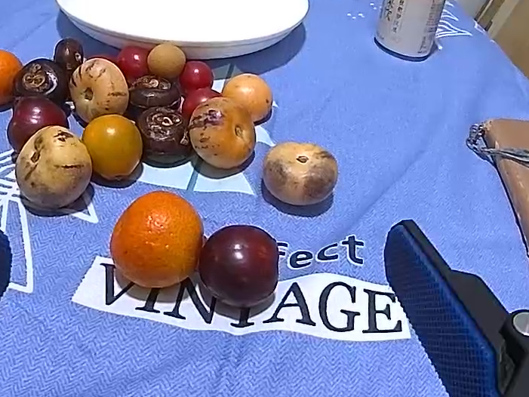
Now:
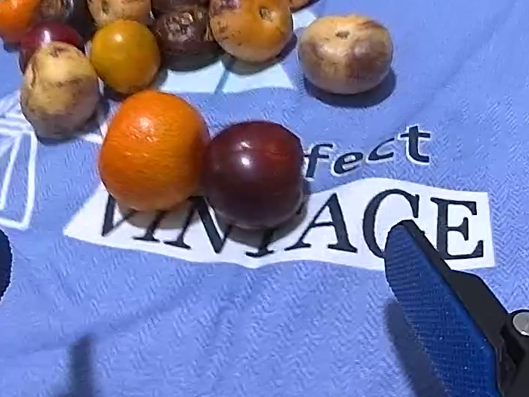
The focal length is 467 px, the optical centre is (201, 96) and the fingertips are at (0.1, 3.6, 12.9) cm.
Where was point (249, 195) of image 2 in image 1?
[240, 282]
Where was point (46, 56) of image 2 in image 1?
[52, 138]
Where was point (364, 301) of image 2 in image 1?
[321, 360]
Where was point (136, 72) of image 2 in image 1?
[124, 164]
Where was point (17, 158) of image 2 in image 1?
[8, 223]
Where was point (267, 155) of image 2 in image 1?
[259, 253]
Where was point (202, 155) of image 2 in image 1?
[202, 248]
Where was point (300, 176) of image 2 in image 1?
[275, 269]
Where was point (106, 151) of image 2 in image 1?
[125, 238]
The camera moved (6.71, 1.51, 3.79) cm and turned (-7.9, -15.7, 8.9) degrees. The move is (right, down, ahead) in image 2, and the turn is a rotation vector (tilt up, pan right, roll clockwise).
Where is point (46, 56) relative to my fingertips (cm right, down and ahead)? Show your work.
Match in image 1: (52, 138)
Lens distortion: small
With the camera's turn undone = (52, 138) rotated by (7.9, 15.7, -8.9) degrees = (188, 85)
Parallax in x = 188 - 46 = 142 px
Pixels from centre = 188 - 201 = -13 px
Depth = (focal length × move right - pixels from centre × move ahead) / parallax = (467 × 6.71 - (-13) × 3.79) / 142 = (3133.57 - (-49.27)) / 142 = 3182.84 / 142 = 22.4 cm
Right of the camera ≈ -7.7 cm
Down from the camera ≈ -2.0 cm
From the fingertips = (right, down, depth) - fingertips = (-7.7, -2.0, 22.4) - (0.1, 3.6, 12.9) = (-7.8, -5.6, 9.5) cm
Between the fingers? no
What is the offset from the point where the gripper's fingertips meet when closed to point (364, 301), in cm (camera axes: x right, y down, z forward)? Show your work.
Match in image 1: (321, 360)
Lens distortion: too large to triangulate
Estimated depth ≈ 13.5 cm
Right of the camera ≈ 5.3 cm
Down from the camera ≈ 6.7 cm
From the fingertips = (right, down, depth) - fingertips = (5.3, 6.7, 13.5) - (0.1, 3.6, 12.9) = (5.2, 3.1, 0.6) cm
Between the fingers? no
